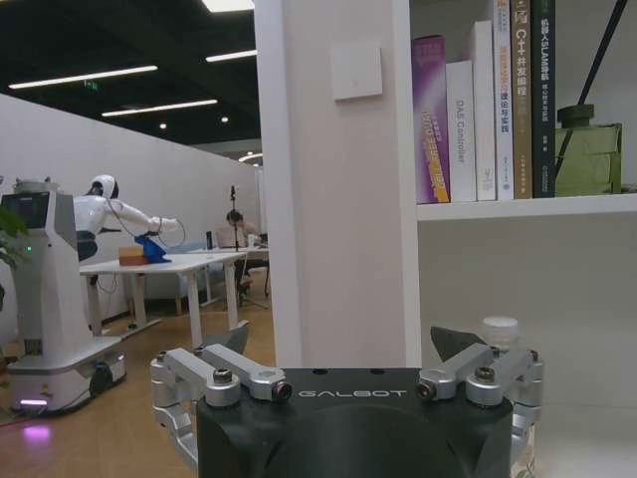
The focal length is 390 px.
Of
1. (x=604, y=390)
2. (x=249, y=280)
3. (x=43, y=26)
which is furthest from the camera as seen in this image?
(x=43, y=26)

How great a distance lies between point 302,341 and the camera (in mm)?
742

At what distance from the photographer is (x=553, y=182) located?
0.46 meters

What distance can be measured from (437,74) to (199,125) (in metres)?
6.77

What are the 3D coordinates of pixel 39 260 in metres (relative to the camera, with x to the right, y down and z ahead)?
(-1.549, 0.092, 2.175)

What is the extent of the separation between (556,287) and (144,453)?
190.0 cm

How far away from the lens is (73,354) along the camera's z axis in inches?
89.99

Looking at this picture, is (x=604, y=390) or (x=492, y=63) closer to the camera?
(x=492, y=63)

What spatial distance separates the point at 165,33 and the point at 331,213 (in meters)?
5.64

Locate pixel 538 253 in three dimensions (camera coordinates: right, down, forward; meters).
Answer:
(0.361, 0.016, 0.638)

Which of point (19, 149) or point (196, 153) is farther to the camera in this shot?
point (196, 153)

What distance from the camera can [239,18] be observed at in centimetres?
543.7

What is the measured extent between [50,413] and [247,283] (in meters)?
2.72

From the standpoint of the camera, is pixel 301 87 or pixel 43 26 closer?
pixel 301 87

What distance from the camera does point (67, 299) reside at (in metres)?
2.26

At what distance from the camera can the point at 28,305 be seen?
2203mm

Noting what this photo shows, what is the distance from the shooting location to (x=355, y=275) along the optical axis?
0.71 m

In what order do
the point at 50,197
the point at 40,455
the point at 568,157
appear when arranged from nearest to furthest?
the point at 568,157 → the point at 40,455 → the point at 50,197

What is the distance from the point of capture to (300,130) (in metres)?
0.71

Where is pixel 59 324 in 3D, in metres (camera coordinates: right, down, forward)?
(-1.459, 0.453, 2.205)

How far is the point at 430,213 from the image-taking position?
0.44 m

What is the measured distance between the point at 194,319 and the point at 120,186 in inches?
85.63

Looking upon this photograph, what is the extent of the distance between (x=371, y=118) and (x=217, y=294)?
4.77 meters
